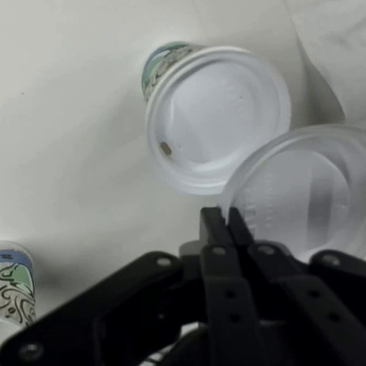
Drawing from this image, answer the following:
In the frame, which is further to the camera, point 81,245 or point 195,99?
point 81,245

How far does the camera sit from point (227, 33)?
13.38 inches

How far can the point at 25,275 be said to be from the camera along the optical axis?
340 millimetres

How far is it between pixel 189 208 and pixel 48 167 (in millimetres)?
150

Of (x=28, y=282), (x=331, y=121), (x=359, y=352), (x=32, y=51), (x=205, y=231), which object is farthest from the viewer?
(x=331, y=121)

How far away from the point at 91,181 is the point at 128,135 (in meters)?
0.059

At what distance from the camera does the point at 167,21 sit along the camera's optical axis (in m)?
0.322

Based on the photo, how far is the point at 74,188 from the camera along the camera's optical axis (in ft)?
1.226

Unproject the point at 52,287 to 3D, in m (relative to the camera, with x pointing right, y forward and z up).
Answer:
(-0.144, 0.427, -0.116)

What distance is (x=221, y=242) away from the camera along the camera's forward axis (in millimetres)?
136

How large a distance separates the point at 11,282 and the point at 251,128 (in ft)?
0.733

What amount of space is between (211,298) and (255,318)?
0.011 m

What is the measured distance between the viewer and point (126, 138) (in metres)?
0.362

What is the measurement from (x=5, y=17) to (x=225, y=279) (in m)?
0.280

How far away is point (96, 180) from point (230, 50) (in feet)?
0.652

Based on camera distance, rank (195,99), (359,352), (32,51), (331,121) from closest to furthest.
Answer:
(359,352) < (195,99) < (32,51) < (331,121)

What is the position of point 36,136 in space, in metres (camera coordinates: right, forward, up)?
(-0.129, 0.340, 0.041)

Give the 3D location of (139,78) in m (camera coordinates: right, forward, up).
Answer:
(-0.037, 0.338, 0.090)

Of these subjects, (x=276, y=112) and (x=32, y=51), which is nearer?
(x=276, y=112)

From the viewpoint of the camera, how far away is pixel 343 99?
1.308 ft

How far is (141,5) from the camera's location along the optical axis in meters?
0.311

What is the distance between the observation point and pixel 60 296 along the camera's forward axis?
0.436 metres

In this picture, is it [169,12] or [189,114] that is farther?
[169,12]
